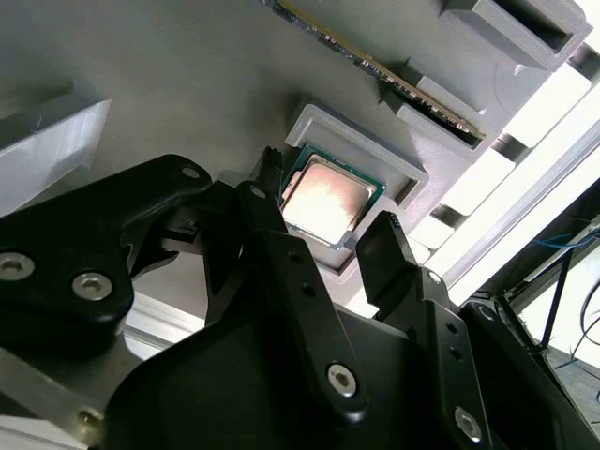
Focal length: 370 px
Operator: Which is the more distant of the cpu located at (323, 197) and the memory stick located at (374, 66)?
Robot: cpu
Operator: Which is the more distant of pixel (552, 288) and pixel (578, 164)?
Robot: pixel (552, 288)
Operator: Which is the more distant of pixel (421, 29) and pixel (331, 227)?
Robot: pixel (331, 227)
Operator: Which is the more distant of pixel (500, 114) and pixel (565, 406)?
Robot: pixel (500, 114)
